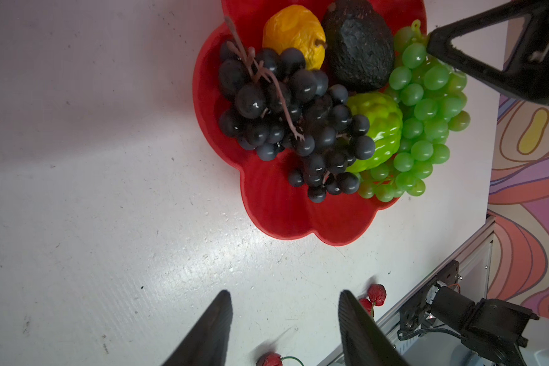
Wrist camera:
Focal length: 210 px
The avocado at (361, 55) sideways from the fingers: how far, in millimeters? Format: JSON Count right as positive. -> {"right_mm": 69}
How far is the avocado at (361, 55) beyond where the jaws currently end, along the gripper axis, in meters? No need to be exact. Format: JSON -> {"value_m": 0.15}
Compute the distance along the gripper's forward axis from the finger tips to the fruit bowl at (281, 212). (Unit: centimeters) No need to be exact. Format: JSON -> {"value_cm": 10}
